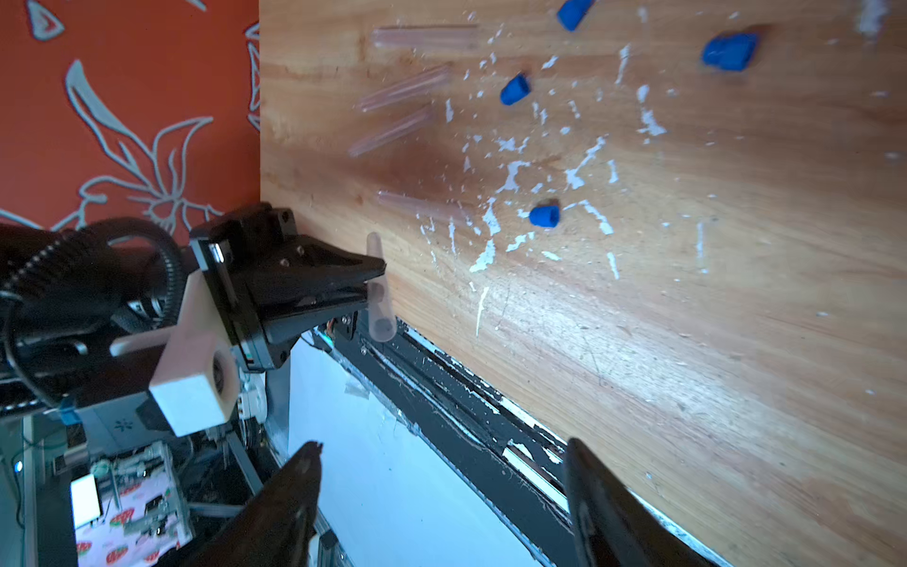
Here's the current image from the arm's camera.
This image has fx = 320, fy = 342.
Query: Trimming the picture strip by strip from its bottom, does the blue stopper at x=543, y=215 survive longer than the test tube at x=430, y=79?
Result: No
Query: If the gripper must move away from the blue stopper, should it shift right or left in this view?
Result: Left
